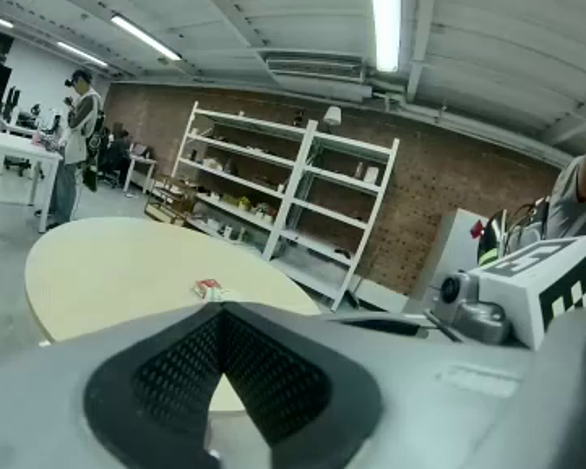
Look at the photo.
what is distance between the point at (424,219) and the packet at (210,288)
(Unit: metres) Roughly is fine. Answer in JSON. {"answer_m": 3.22}
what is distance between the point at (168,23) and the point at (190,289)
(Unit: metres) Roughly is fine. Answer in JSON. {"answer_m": 3.89}
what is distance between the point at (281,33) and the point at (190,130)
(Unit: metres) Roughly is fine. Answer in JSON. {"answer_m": 2.58}
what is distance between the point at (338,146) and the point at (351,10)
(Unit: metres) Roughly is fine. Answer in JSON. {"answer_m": 1.64}
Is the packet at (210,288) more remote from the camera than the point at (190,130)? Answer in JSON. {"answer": false}
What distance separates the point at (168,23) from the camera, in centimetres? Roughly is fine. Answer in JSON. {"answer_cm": 241}
